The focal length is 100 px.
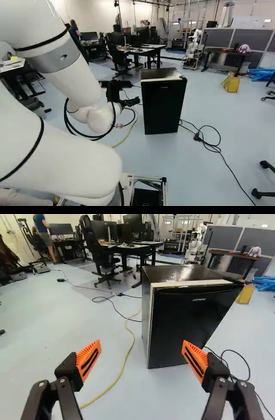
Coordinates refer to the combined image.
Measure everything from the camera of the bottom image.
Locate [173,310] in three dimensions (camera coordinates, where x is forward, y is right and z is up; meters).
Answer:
(0.545, 0.166, 0.058)

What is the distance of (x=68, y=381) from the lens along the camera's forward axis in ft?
0.334

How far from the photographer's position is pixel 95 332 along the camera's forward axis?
1.338m

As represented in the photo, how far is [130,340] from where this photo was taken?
1.235 metres

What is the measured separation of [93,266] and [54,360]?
368.1 centimetres

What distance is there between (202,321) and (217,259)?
3.494 metres

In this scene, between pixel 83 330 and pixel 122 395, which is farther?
pixel 83 330

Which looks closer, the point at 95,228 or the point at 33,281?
the point at 95,228

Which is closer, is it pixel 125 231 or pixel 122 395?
pixel 122 395

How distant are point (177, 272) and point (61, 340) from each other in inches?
57.23

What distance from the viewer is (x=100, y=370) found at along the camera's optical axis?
967 millimetres

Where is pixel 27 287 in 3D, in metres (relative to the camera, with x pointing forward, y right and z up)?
(2.422, -2.831, 0.841)

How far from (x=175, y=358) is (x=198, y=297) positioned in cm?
60.4

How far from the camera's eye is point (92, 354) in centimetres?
14.9

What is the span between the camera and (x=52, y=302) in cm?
189.2

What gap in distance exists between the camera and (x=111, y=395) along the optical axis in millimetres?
819

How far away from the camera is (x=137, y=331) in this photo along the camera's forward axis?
53.05 inches
